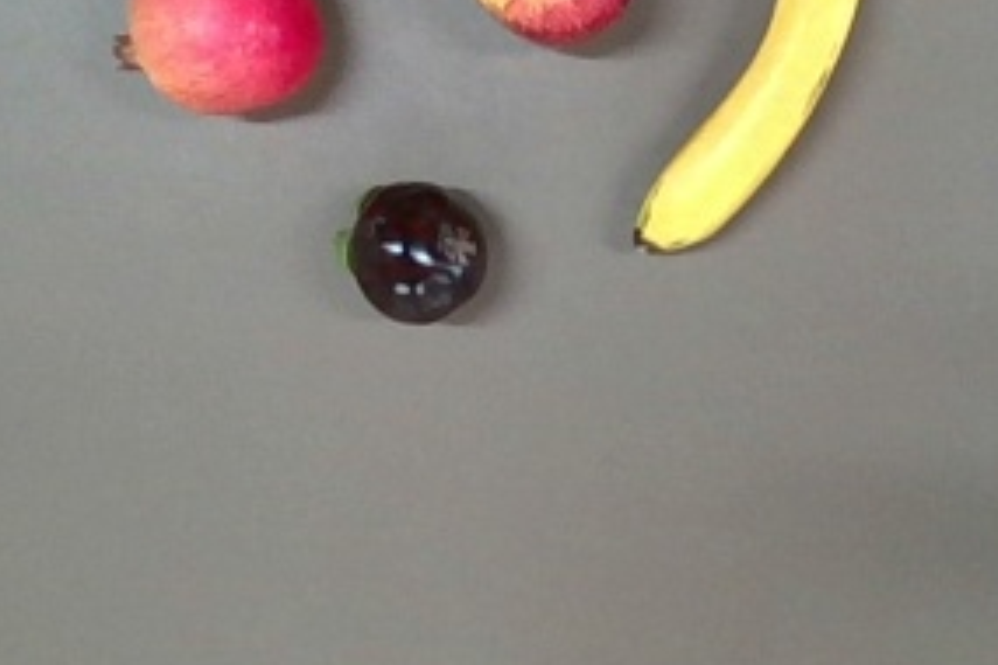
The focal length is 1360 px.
Sliding the dark fruit at pixel (414, 246) toward the bigger all-red fruit at pixel (225, 26)? Push it left or right, as the camera sees it? Left
On which side should I place a label so it sits over the bigger all-red fruit at pixel (225, 26), left or right? Left
